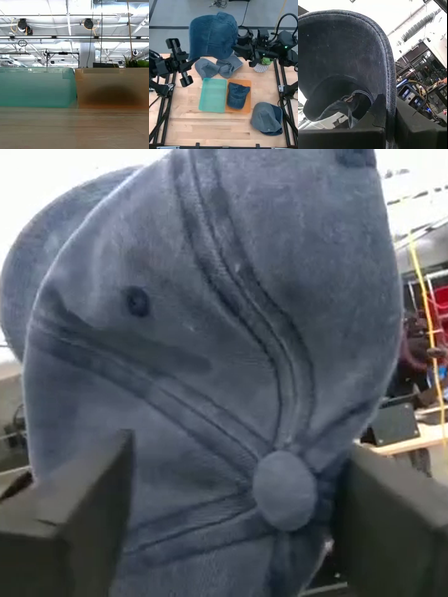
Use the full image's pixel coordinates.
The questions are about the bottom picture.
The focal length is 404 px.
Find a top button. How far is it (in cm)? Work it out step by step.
Location: (285, 488)
Edge pixels: (257, 463), (312, 518)
Size in pixels = √((312 − 257)² + (518 − 463)²) = 78 px
Actual size ≈ 1.7 cm
Depth = focal length × actual size / size in pixels = 404 × 1.7 / 78 = 8.8 cm
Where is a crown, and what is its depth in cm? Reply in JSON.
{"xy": [214, 336], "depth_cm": 9.8}
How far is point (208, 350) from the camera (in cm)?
10.0
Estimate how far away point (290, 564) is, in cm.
9.2
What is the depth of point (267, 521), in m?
0.092
